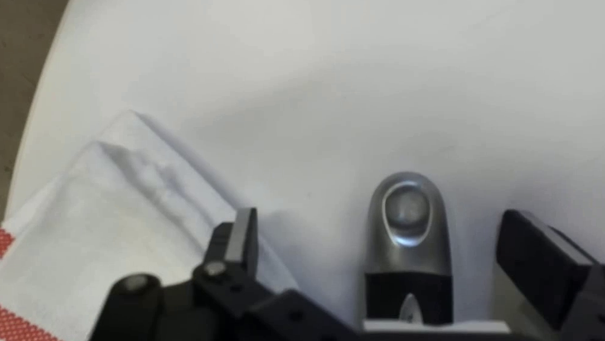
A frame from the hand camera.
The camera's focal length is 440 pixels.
[request] Please tell me the depth of pixel [485, 331] as seen from the camera. I need it in mm. Tell me briefly.
[reply] Roughly 94 millimetres from the viewpoint.
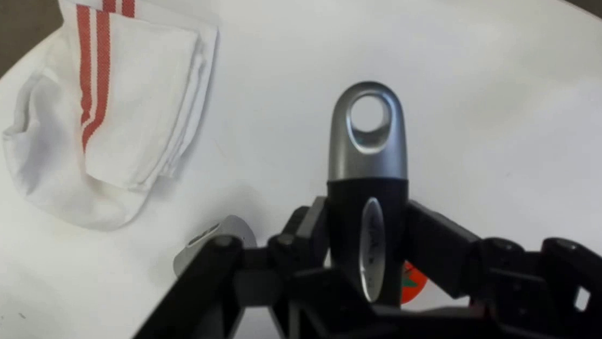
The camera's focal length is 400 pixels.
[request] Please tell me the depth of the dark handle at [342, 212] as seen from the camera. I need it in mm. Tell me briefly.
[reply] Roughly 155 millimetres from the viewpoint.
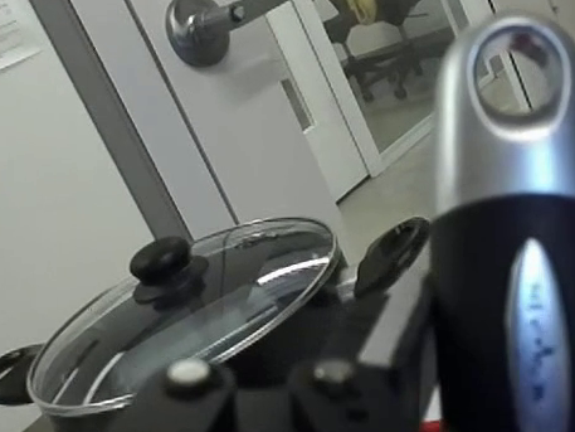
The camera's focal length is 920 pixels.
[request] Please tell me the depth of the spoon at [524, 241] as seen from the camera. I need it in mm. Tell me briefly.
[reply] Roughly 148 millimetres from the viewpoint.
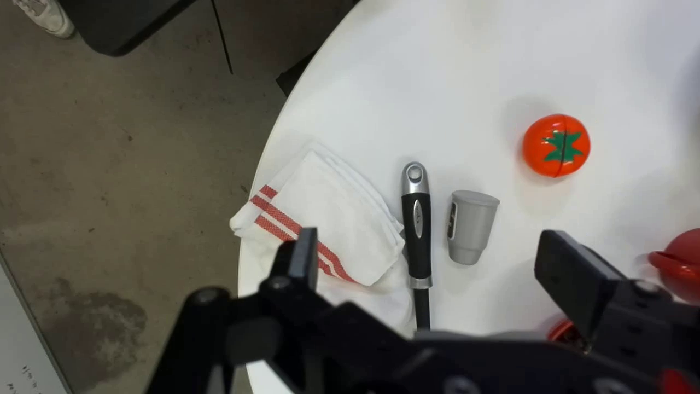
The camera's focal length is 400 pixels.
[request] Please tell me the depth of the towel at [334, 219] as seen from the camera. I need it in mm. Tell me briefly.
[reply] Roughly 425 millimetres from the viewpoint.
